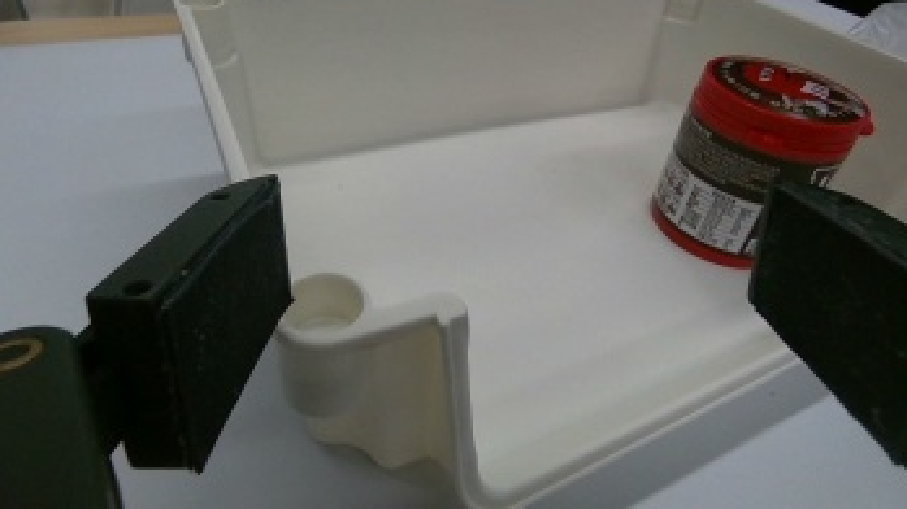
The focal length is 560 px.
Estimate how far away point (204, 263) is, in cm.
7.2
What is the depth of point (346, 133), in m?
0.289
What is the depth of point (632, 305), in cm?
22.7
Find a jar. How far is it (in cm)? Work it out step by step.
Position in the image: (752, 159)
Edges: (717, 264), (801, 68)
Size in the image = sqrt((801 - 717)**2 + (264 - 68)**2) = 213 px
Actual size ~ 8.9 cm
Distance from the camera = focal length * actual size / size in the image = 560 * 8.9 / 213 = 23.4 cm
